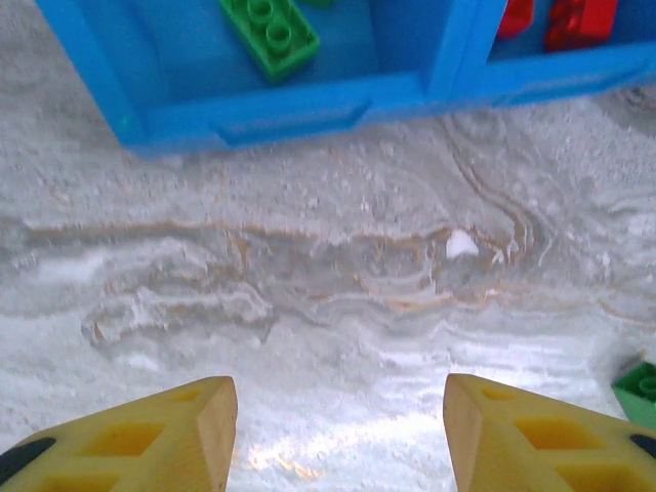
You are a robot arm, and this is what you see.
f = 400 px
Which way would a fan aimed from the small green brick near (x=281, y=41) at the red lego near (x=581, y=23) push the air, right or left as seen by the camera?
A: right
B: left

A

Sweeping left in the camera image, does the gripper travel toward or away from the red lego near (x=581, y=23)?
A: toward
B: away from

B

